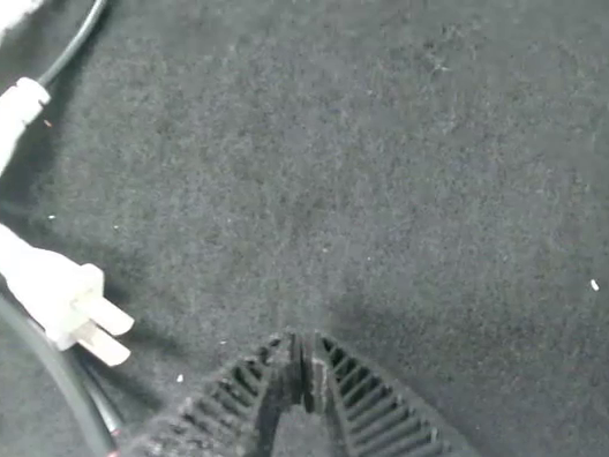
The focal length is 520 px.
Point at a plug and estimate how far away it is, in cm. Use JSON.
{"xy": [61, 291], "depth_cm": 13.1}
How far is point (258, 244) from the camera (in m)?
0.135
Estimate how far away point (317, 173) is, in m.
0.134
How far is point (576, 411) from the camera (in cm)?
12.5
